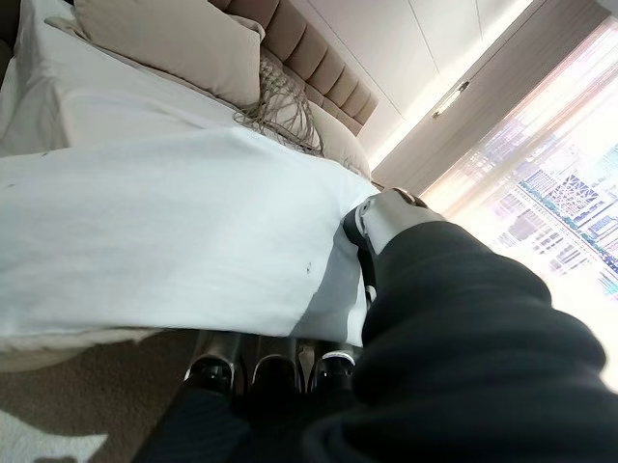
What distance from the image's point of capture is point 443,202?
270.8 centimetres

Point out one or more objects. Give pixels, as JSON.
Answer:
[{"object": "padded headboard", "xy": [324, 73]}]

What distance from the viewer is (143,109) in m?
0.672

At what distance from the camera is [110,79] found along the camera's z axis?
679mm

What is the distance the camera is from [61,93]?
0.529 meters

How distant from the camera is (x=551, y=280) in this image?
2.080 metres

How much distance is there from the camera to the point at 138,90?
2.394 feet
